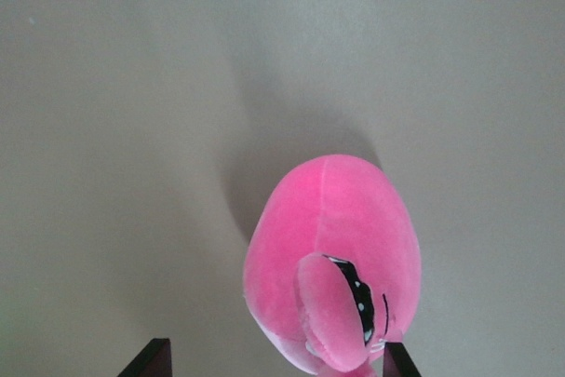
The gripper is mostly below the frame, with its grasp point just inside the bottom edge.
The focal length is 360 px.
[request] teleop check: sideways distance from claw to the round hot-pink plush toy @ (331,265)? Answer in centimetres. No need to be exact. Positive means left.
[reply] -3
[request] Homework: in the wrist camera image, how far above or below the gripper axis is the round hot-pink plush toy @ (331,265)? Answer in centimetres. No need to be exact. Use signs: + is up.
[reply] 4
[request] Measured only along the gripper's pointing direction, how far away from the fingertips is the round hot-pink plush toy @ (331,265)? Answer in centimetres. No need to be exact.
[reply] 3
